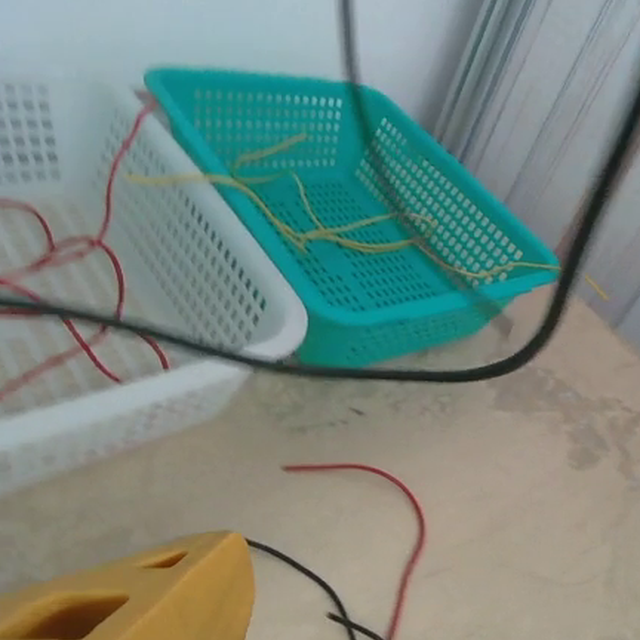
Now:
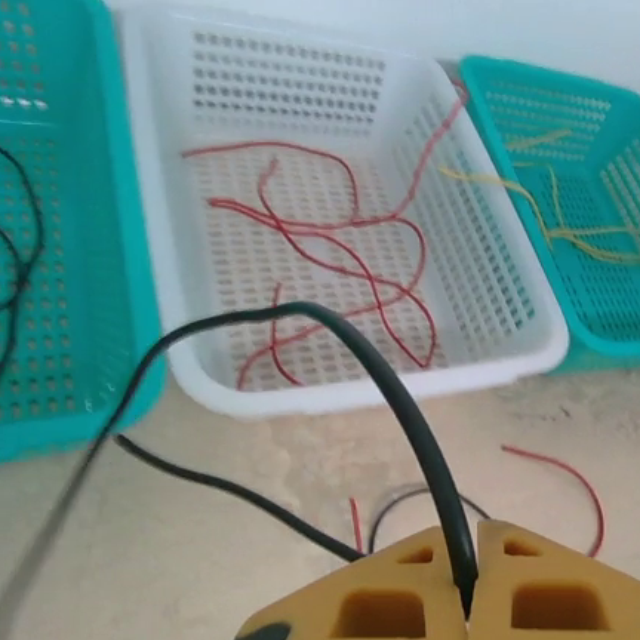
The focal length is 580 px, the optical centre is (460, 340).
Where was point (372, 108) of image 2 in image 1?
[50, 141]
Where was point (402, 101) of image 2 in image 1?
[85, 126]
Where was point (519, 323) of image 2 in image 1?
[255, 320]
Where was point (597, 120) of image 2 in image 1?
[333, 119]
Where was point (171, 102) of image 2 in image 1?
out of view
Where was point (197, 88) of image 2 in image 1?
out of view
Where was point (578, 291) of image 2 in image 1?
[351, 287]
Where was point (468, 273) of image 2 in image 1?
[196, 286]
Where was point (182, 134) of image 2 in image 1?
out of view
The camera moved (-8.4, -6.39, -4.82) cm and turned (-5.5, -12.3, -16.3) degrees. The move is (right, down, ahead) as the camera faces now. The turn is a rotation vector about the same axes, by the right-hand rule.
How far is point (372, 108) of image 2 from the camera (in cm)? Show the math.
Same point in image 1: (50, 141)
Lens distortion: too large to triangulate
Depth ≈ 56.1 cm
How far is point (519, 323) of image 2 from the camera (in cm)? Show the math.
Same point in image 1: (255, 320)
Lens distortion: small
Without the rotation = (255, 320) rotated by (5.5, 12.3, 16.3) degrees = (405, 229)
Shift in x = 405 - 519 = -114 px
Pixels from centre = 405 - 460 = -55 px
Depth = (focal length × move right - pixels from centre × move ahead) / shift = (580 × (-8.4) - (-55) × (-4.82)) / (-114) = (-4872 - 265.1) / (-114) = -5137.1 / (-114) = 45.1 cm
